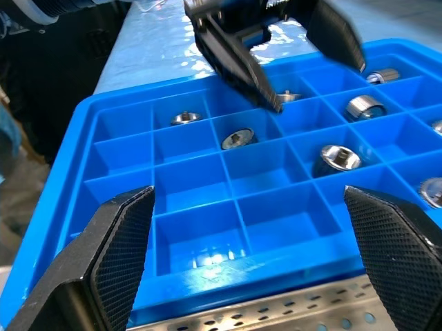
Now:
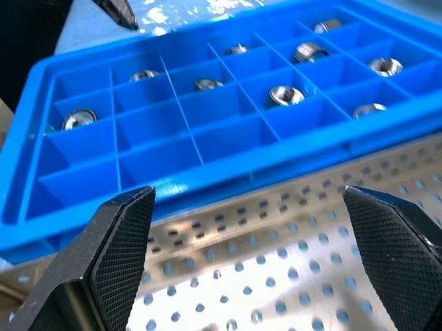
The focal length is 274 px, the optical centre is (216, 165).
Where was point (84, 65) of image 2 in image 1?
[127, 104]
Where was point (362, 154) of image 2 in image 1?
hidden
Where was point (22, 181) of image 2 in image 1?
[54, 239]
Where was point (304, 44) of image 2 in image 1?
[360, 98]
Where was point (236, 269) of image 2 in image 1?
out of view
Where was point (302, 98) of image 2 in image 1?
[357, 160]
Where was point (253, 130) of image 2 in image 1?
[302, 197]
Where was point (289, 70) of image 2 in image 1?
[343, 128]
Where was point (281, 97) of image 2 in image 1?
[334, 159]
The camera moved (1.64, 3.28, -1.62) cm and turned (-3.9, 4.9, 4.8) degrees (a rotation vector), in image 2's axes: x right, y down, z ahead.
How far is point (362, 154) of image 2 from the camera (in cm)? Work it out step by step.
In image 1: hidden, so can't triangulate
Depth ≈ 17.5 cm
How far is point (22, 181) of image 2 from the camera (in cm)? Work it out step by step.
In image 1: (54, 239)
Lens distortion: small
With the camera's turn undone = (54, 239) rotated by (3.9, -4.9, -4.8) degrees = (30, 238)
Disparity in y = 238 - 181 = 57 px
Pixels from centre = 238 - 165 = 73 px
Depth = (focal length · move down - pixels from centre · move ahead) / disparity = (274 · 3.28 - 73 · (-1.62)) / 57 = (898.72 - (-118.26)) / 57 = 1016.98 / 57 = 17.8 cm
